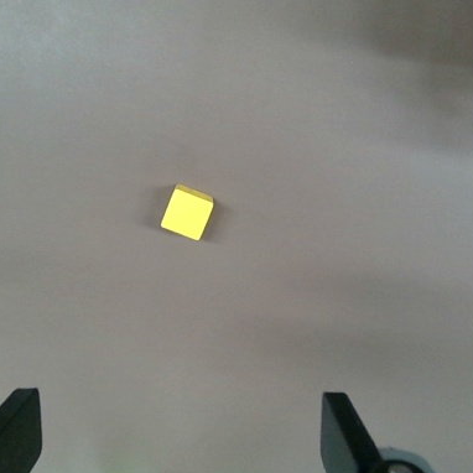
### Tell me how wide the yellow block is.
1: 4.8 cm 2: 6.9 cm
1

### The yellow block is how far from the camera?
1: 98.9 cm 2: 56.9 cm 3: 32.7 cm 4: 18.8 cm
2

